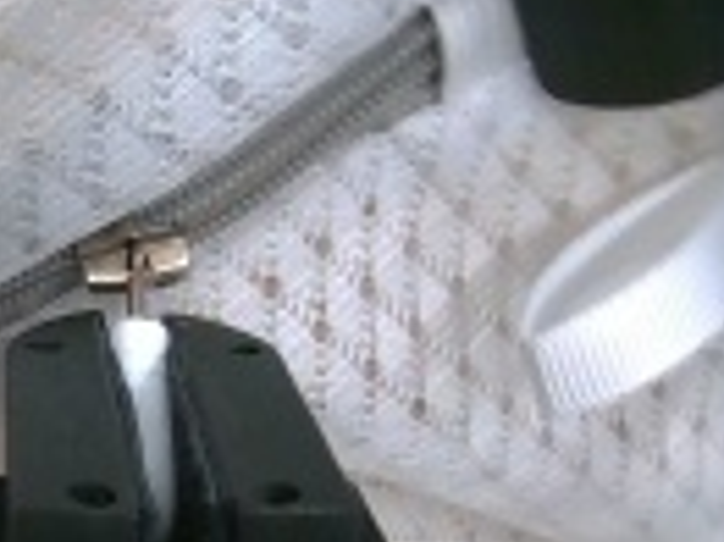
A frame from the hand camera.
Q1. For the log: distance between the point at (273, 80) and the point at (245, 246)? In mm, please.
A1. The real-world distance between the point at (273, 80) and the point at (245, 246) is approximately 20 millimetres.

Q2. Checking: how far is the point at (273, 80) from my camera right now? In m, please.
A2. From the lens, the point at (273, 80) is about 0.149 metres away.

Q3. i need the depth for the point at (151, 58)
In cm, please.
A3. The camera is separated from the point at (151, 58) by 14.5 centimetres.

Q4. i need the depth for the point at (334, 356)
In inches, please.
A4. Looking through the camera, the point at (334, 356) is about 5.9 inches away.

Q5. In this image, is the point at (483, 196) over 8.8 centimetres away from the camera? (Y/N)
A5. Y

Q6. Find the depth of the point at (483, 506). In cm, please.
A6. The camera is separated from the point at (483, 506) by 16.4 centimetres.

